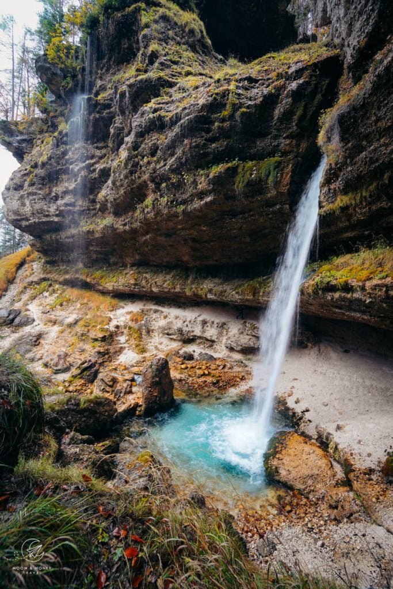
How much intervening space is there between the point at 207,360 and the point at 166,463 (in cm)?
459

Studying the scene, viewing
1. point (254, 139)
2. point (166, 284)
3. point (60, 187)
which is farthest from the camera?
point (60, 187)

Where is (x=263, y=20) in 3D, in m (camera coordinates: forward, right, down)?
(12.76, 3.57, -14.50)

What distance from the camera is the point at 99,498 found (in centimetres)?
258

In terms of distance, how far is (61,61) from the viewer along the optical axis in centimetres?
1355

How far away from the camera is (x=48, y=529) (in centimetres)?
201

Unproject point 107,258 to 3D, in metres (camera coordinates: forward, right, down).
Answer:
(14.82, -5.45, -2.21)

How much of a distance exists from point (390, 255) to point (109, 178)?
1197cm

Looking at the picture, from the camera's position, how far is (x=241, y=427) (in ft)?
23.5

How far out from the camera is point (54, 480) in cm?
274

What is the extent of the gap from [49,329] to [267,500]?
39.2 feet

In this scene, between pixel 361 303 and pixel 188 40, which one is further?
pixel 188 40

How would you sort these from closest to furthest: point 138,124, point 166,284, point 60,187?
point 138,124 → point 166,284 → point 60,187

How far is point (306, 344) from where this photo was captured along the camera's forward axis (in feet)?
30.0

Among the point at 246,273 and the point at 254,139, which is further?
the point at 246,273

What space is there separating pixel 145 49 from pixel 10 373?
1330 centimetres

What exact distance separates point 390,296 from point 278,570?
198 inches

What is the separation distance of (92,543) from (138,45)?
16579 mm

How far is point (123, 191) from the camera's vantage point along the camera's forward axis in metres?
10.6

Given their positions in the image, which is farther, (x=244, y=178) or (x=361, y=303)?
(x=244, y=178)

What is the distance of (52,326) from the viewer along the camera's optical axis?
12.6m

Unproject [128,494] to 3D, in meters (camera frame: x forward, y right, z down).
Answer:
(2.75, -0.78, 2.29)

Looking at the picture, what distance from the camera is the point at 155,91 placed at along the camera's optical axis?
9.53 meters
